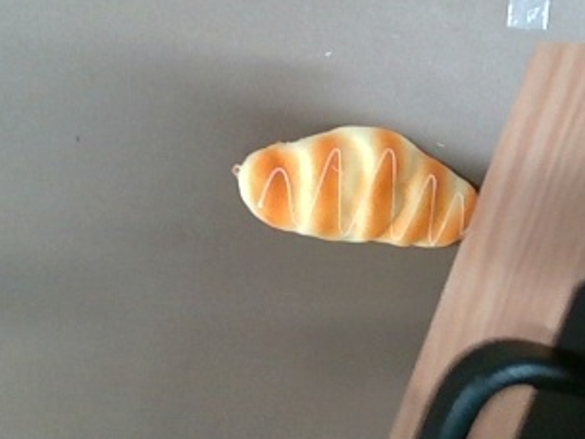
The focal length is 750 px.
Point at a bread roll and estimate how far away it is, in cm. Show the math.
Position in the image: (356, 191)
Edges: (352, 240), (359, 127)
Size in pixels = √((359 - 352)² + (240 - 127)²) = 113 px
Actual size ≈ 5.9 cm
Depth = focal length · actual size / size in pixels = 750 · 5.9 / 113 = 39.2 cm
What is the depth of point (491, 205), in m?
0.232
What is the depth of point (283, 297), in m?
0.422
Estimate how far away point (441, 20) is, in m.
0.408
